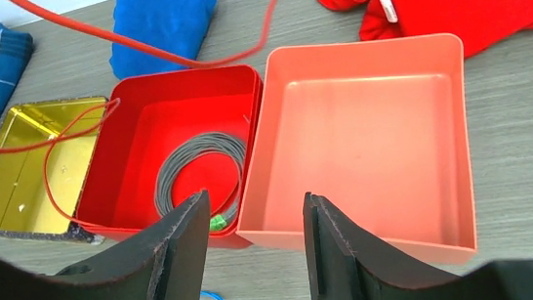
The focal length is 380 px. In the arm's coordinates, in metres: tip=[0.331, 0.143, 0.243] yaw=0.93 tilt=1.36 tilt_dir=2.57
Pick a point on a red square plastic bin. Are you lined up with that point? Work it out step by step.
Red square plastic bin: at (166, 108)
Where the gripper would land if lowered straight down: (344, 290)
Gap right in the picture ≈ -0.201 m
Gap up in the picture ≈ 0.228 m
Picture right, in the arm's axes = (cos(yaw), sin(yaw)) = (cos(0.93), sin(0.93)) = (0.598, 0.802)
Picture up, in the arm's axes = (-sin(yaw), cos(yaw)) = (-0.802, 0.598)
Move = gap right × picture right + gap up × picture up = -0.201 × (0.598, 0.802) + 0.228 × (-0.802, 0.598) = (-0.303, -0.025) m
Target = tip + move = (0.331, 0.143) + (-0.303, -0.025) = (0.028, 0.118) m
Length of the move = √((-0.303)² + (-0.025)²) = 0.304 m
Lined up (within 0.02 m)? 0.304 ≥ 0.02, so no
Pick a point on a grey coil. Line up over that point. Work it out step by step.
Grey coil: at (209, 143)
Where the gripper would land if lowered straight down: (344, 290)
Gap right in the picture ≈ -0.135 m
Gap up in the picture ≈ 0.165 m
Picture right, in the arm's axes = (cos(yaw), sin(yaw)) = (cos(0.93), sin(0.93)) = (0.598, 0.802)
Picture up, in the arm's axes = (-sin(yaw), cos(yaw)) = (-0.802, 0.598)
Move = gap right × picture right + gap up × picture up = -0.135 × (0.598, 0.802) + 0.165 × (-0.802, 0.598) = (-0.213, -0.010) m
Target = tip + move = (0.331, 0.143) + (-0.213, -0.010) = (0.118, 0.133) m
Length of the move = √((-0.213)² + (-0.010)²) = 0.213 m
Already lined up (within 0.02 m)? 0.213 ≥ 0.02, so no
